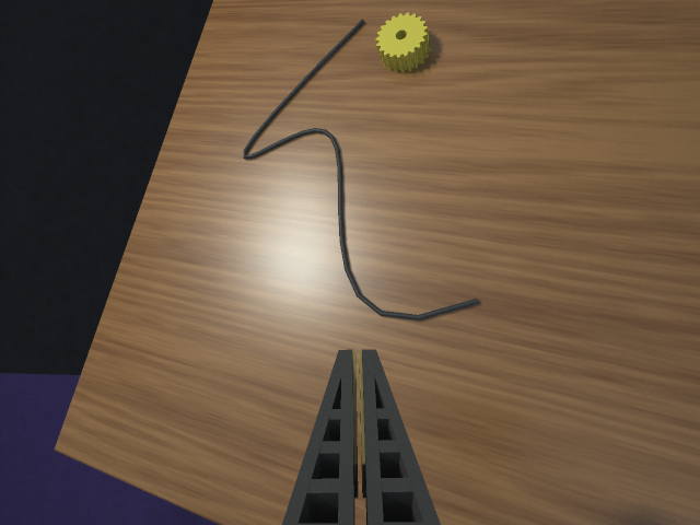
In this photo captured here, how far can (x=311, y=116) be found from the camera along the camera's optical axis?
0.387 meters

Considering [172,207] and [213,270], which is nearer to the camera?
[213,270]

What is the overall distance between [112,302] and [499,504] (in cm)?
34.9

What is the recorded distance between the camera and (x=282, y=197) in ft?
1.228

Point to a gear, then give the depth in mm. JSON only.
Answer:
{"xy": [404, 43], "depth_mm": 354}

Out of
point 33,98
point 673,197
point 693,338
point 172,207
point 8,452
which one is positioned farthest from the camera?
point 8,452

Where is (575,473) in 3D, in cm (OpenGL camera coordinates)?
(13.4, -12.4, -26.3)

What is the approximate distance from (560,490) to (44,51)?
0.782 metres

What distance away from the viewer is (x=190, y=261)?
15.18 inches

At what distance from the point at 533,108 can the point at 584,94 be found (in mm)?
35

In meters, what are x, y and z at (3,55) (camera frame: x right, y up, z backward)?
(-0.446, 0.267, -0.574)

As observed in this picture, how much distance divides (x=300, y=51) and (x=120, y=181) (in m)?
0.505

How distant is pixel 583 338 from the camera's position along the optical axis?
28.0 centimetres

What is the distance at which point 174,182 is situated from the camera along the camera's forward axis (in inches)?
16.31

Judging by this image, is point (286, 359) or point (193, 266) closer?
point (286, 359)

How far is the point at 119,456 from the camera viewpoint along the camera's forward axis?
0.357 metres

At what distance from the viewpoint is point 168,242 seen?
1.306ft

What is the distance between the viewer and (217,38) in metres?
0.446
